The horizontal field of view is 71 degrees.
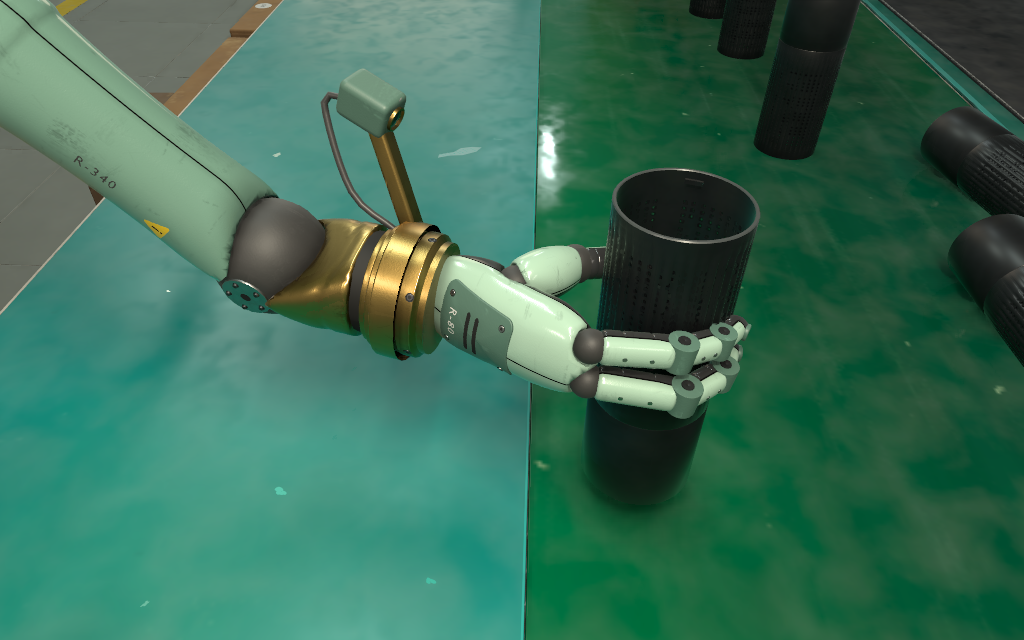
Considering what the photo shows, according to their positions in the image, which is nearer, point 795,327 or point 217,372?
point 217,372

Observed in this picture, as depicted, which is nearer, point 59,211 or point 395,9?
point 395,9

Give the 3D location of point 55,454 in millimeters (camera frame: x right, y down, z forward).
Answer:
(-267, 79, 423)

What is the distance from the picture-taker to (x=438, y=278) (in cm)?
32.5

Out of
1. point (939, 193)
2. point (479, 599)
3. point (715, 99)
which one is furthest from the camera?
point (715, 99)

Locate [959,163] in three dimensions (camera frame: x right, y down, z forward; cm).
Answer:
(40.0, -14.0, 64.7)

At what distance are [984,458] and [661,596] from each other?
0.225 metres

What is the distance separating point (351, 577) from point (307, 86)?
63.5cm

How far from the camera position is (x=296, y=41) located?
94.5 cm

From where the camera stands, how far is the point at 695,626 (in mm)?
351

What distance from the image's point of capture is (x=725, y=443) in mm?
438

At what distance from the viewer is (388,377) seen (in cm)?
47.5

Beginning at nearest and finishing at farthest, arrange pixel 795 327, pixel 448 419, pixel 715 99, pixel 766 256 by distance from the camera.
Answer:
pixel 448 419, pixel 795 327, pixel 766 256, pixel 715 99

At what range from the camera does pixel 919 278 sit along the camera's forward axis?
56.8 centimetres

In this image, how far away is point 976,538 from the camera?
15.35 inches

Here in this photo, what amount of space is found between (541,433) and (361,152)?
1.295ft

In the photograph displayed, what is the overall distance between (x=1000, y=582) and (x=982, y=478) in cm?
7.0

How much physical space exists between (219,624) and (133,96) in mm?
244

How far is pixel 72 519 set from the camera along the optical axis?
0.390 meters

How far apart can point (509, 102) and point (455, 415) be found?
1.537ft

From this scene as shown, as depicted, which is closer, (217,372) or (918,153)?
(217,372)

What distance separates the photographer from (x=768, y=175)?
69.1 centimetres

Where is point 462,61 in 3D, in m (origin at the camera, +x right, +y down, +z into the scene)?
(-0.061, -0.321, 0.898)
